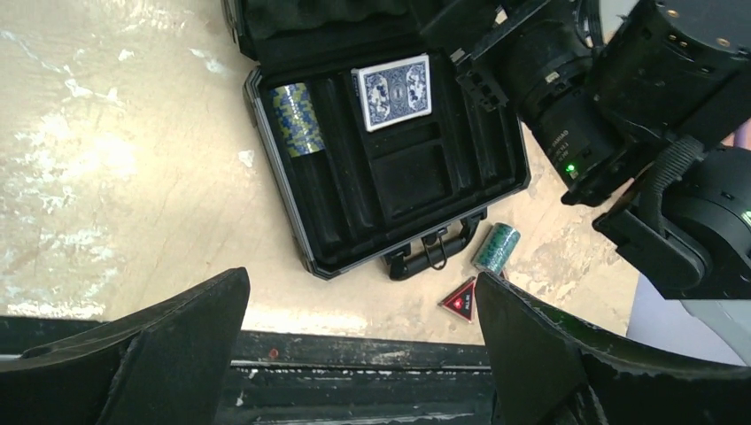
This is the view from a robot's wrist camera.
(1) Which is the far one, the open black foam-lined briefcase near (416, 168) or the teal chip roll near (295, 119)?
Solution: The open black foam-lined briefcase.
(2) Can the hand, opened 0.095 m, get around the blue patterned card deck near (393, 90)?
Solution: Yes.
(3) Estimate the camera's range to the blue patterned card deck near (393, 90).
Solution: ~42.6 cm.
